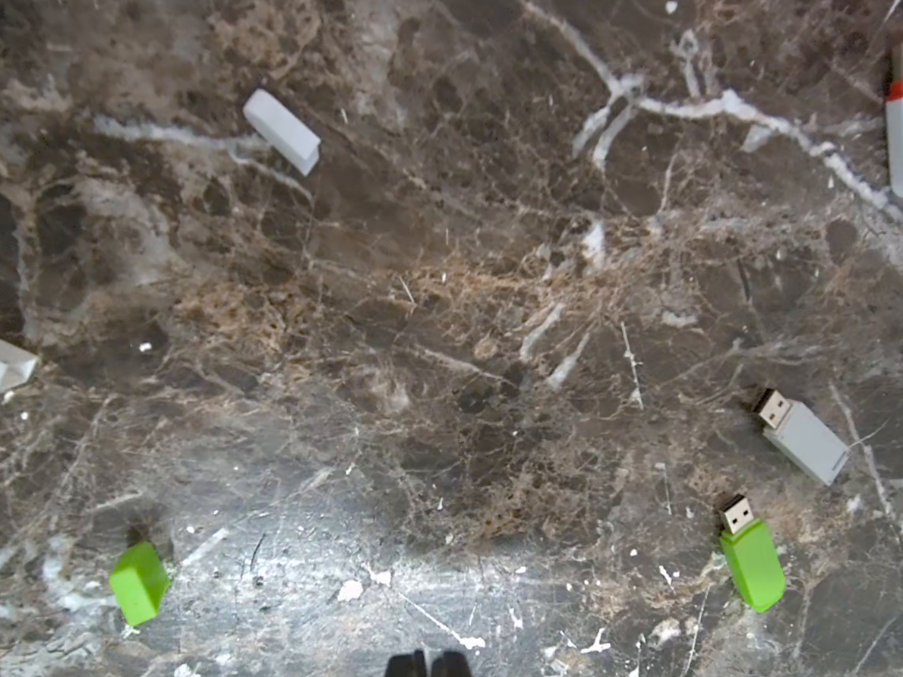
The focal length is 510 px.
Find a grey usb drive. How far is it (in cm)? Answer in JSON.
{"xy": [797, 432], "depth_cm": 21.5}
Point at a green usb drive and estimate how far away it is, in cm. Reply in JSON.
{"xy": [746, 542], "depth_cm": 21.9}
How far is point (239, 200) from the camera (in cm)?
15.4
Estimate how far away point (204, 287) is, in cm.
15.6
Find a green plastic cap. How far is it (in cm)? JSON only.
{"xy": [139, 577], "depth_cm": 15.2}
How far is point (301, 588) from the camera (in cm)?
18.3
